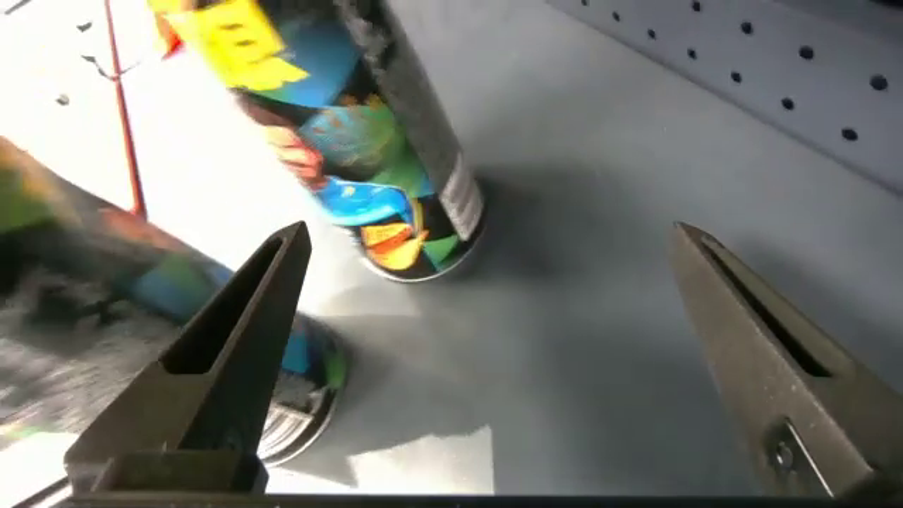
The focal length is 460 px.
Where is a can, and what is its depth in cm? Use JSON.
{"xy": [315, 61], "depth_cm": 11.8}
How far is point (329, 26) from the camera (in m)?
0.115
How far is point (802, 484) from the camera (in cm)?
7.2
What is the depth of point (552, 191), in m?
0.217
